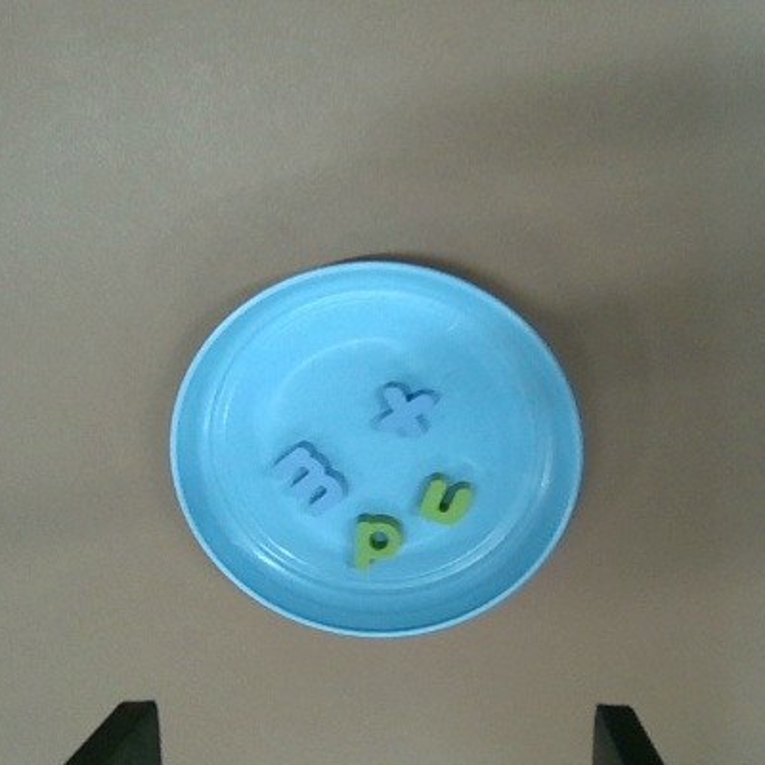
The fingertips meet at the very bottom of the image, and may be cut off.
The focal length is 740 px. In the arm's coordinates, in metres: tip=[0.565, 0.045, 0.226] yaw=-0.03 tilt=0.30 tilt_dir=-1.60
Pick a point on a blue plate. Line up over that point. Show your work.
Blue plate: pixel (375, 438)
Going straight down, the gripper lands at: (399, 422)
Error right in the image ≈ -0.013 m
Error up in the image ≈ -0.010 m
Image right, in the arm's axes = (cos(yaw), sin(yaw)) = (cos(-0.03), sin(-0.03)) = (1.000, -0.030)
Image up, in the arm's axes = (-sin(yaw), cos(yaw)) = (0.030, 1.000)
Move = error right · image right + error up · image up = -0.013 · (1.000, -0.030) + (-0.010) · (0.030, 1.000) = (-0.013, -0.010) m
Target = tip + move = (0.565, 0.045) + (-0.013, -0.010) = (0.552, 0.035) m
Distance to move = √((-0.013)² + (-0.010)²) = 0.016 m
Already lined up (within 0.02 m)? 0.016 < 0.02, so yes
